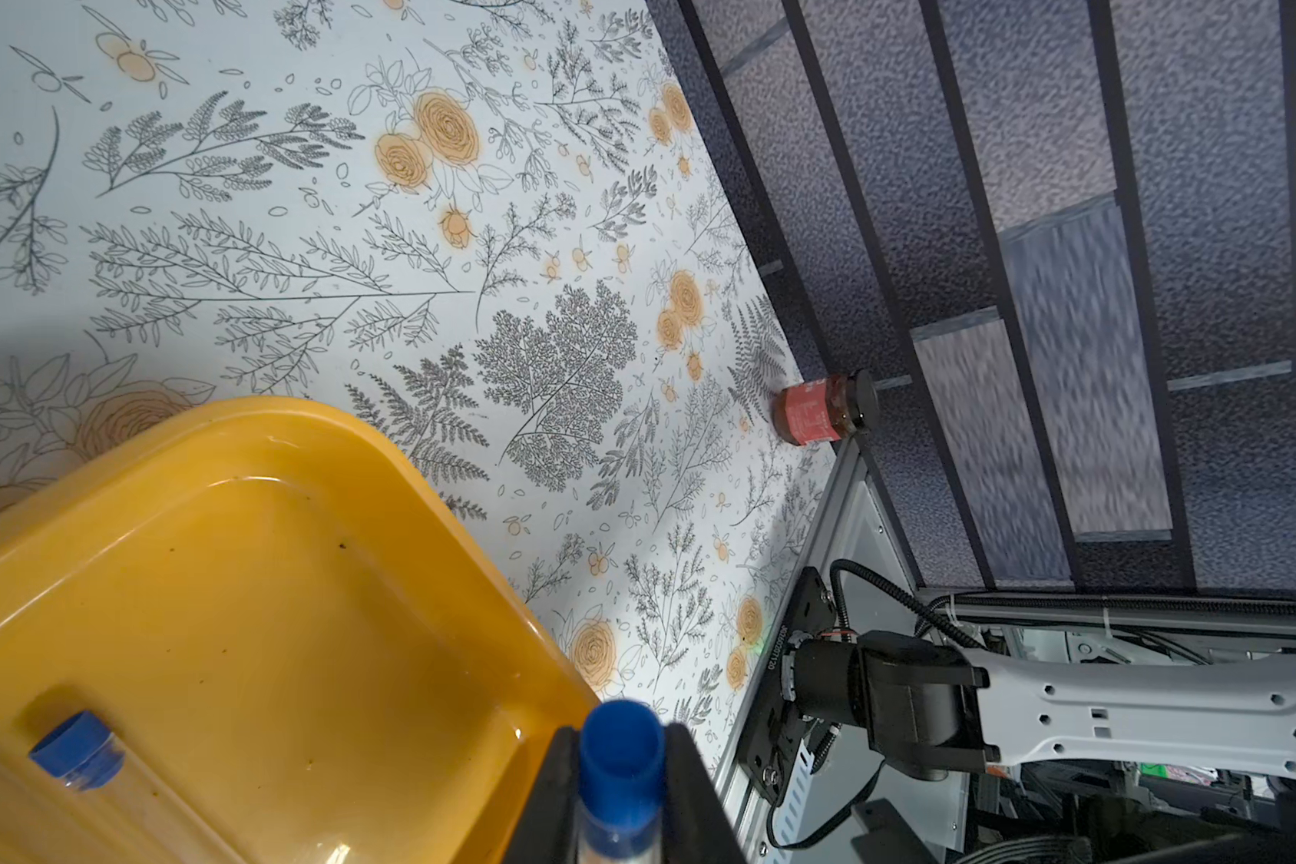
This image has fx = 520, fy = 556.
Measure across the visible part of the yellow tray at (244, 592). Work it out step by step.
Physical size ≈ 13.9 cm
Edge pixels: (182, 794), (317, 405)
Size in the image = √((317 - 182)² + (794 - 405)²) = 412 px
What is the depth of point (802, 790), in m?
0.453
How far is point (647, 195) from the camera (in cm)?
42.4
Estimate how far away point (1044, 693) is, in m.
0.346
